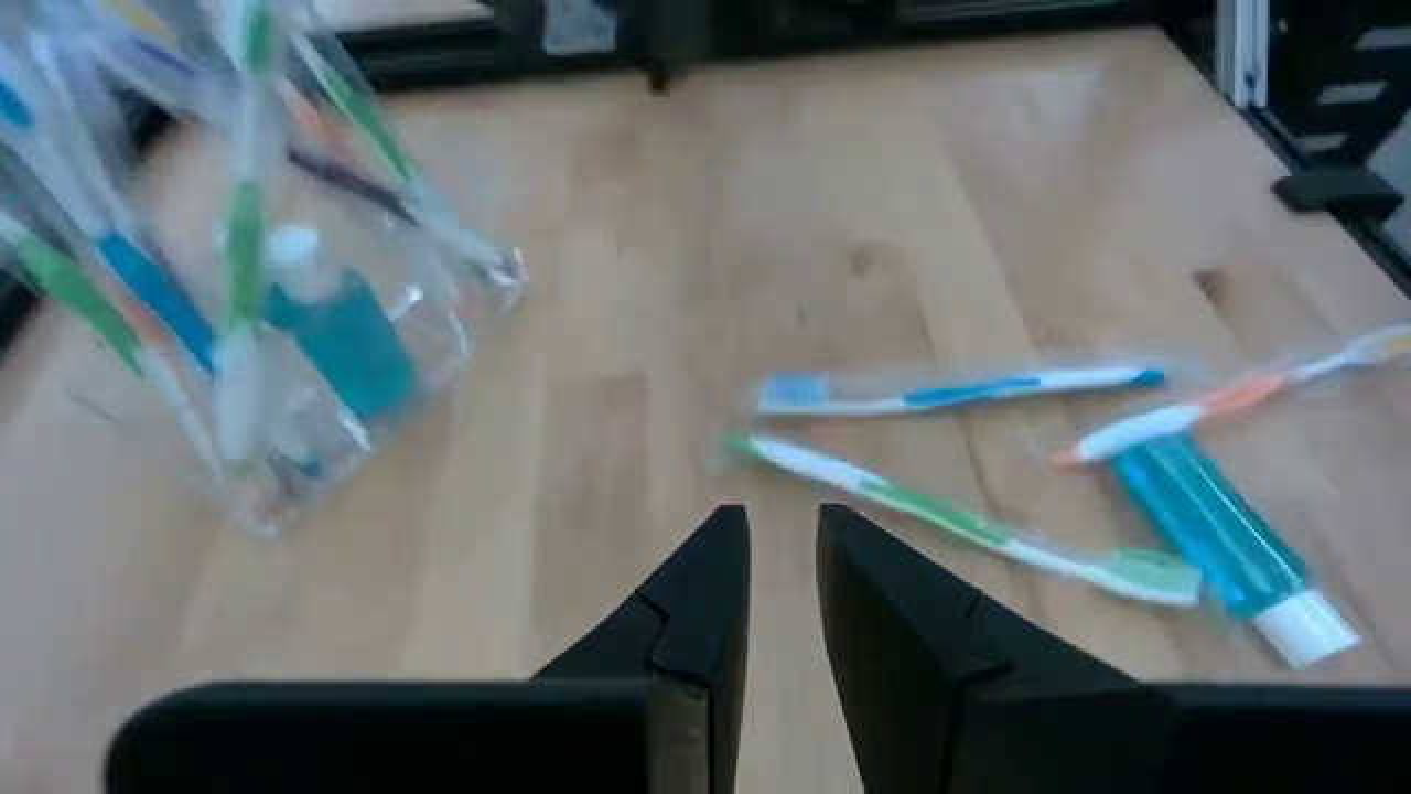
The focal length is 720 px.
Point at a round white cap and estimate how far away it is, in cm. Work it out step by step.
Position in the image: (1301, 625)
Edge pixels: (1289, 598), (1320, 659)
Span in the image = √((1320 − 1289)² + (659 − 598)²) = 68 px
Real span ≈ 2.1 cm
Depth = focal length × real span ÷ span in the image = 720 × 2.1 ÷ 68 = 22.2 cm
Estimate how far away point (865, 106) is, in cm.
46.9
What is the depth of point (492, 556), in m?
0.29
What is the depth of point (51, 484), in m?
0.33
